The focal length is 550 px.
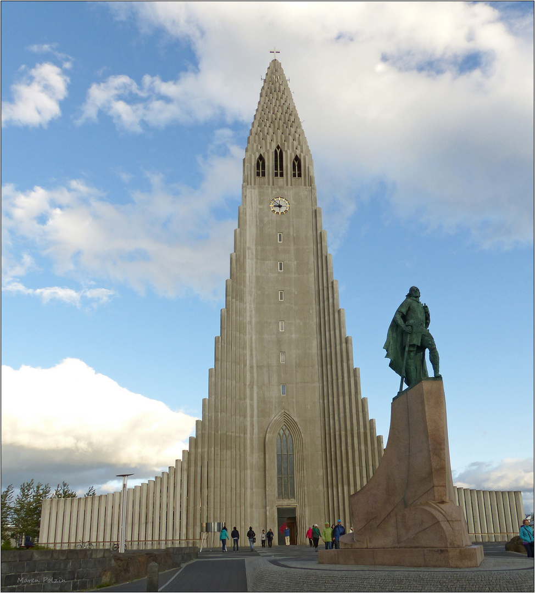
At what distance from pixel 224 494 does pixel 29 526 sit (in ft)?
78.2

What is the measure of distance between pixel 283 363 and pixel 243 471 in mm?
7650

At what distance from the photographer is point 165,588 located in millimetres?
11672

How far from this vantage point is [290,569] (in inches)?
414

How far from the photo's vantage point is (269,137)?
45188mm

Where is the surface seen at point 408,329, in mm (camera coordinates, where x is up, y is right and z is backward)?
(-819, 3529, -13875)

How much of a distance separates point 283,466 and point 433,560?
26630 millimetres

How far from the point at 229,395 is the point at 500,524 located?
19.2 m

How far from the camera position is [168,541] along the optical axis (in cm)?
3350

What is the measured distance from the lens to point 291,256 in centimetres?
4128

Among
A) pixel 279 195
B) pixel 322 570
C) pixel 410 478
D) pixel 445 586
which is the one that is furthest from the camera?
pixel 279 195

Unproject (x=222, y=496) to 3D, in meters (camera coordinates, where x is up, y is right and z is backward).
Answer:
(-12.56, -2.84, -34.75)

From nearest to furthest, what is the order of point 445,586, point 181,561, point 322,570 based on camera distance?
point 445,586
point 322,570
point 181,561

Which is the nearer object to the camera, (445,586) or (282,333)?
(445,586)

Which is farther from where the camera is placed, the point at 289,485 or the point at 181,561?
the point at 289,485

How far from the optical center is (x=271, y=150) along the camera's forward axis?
44.6 m

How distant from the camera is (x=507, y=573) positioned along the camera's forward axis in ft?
27.7

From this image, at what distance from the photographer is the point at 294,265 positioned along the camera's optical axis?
4103cm

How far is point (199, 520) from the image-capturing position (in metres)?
34.2

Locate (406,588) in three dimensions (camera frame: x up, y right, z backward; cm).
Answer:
(-445, 212, -844)

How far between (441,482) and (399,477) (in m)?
1.22

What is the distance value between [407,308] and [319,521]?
82.8 ft

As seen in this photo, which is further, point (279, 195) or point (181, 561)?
point (279, 195)
